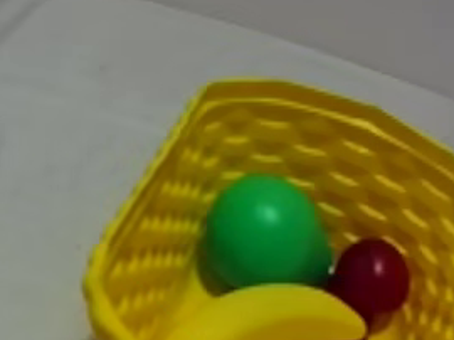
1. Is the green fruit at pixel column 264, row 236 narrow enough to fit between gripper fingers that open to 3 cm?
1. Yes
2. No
2
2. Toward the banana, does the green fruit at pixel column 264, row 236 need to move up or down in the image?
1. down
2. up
1
